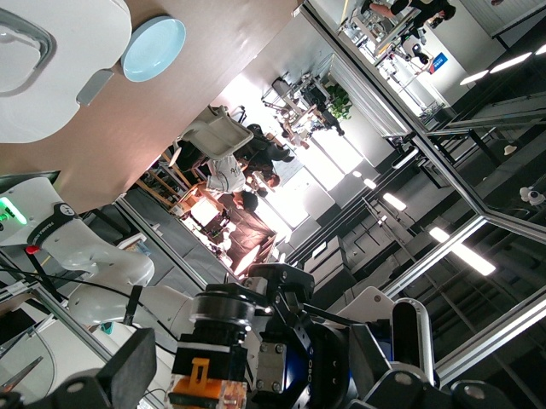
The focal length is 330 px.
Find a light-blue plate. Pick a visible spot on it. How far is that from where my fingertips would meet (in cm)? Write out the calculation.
Where the fingertips would meet: pixel (255, 332), depth ≈ 16.4 cm
Light-blue plate: pixel (156, 43), depth ≈ 74.3 cm
Forward = object depth − fingertip depth = 74.3 − 16.4 = 57.9 cm
Right of the fingertips ≈ -26.0 cm
Down from the fingertips ≈ -43.7 cm
Straight-line distance = √(forward² + right² + down²) = √(57.9² + (-26.0)² + (-43.7)²) = 77.1 cm
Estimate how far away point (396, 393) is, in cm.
9.7
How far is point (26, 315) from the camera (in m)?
1.554
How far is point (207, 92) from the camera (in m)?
1.271
